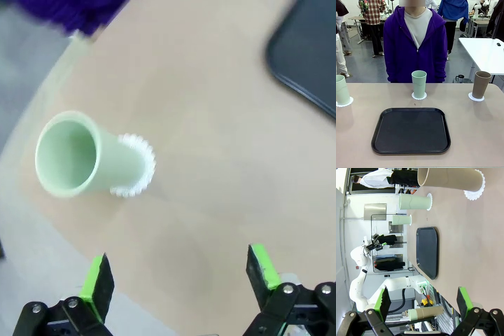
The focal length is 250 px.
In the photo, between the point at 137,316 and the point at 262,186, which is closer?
the point at 262,186

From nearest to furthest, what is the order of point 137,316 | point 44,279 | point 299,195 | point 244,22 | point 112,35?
point 299,195 → point 244,22 → point 112,35 → point 137,316 → point 44,279

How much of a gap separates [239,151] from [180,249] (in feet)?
0.568

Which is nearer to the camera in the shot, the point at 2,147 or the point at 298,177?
the point at 298,177

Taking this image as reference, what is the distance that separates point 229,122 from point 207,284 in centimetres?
25.0

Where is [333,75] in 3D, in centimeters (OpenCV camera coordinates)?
(26.5, -15.2, 32.9)

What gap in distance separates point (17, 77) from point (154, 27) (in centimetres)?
178.0

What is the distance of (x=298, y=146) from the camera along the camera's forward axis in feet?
1.121

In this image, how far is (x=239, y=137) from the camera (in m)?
0.365

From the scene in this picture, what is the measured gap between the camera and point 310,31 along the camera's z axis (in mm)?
340

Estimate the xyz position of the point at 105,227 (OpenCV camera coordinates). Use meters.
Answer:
(-0.104, 0.098, 0.409)

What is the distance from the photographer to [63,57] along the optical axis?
5.068 ft

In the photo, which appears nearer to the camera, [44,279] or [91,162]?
[91,162]

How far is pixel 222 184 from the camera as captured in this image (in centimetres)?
36.7

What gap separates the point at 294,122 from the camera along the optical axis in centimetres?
34.5

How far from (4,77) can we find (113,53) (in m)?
1.906

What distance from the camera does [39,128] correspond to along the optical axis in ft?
1.528

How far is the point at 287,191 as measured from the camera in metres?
0.341

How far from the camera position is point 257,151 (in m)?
0.357

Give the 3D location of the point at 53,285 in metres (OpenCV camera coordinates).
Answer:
(-0.774, 0.768, 1.441)

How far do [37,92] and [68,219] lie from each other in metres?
1.526

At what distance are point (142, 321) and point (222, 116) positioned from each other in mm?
1298

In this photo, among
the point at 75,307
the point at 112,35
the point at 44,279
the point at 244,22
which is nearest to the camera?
the point at 75,307
